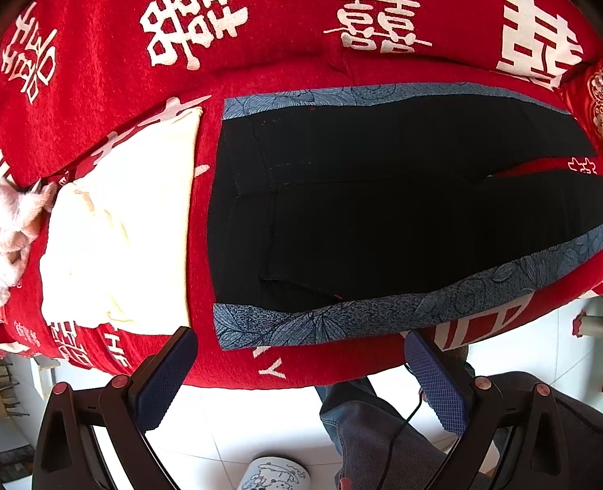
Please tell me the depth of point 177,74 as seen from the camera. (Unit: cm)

32.7cm

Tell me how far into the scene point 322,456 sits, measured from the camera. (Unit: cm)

62.4cm

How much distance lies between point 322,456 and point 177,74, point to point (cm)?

110.8cm

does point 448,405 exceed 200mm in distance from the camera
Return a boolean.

false

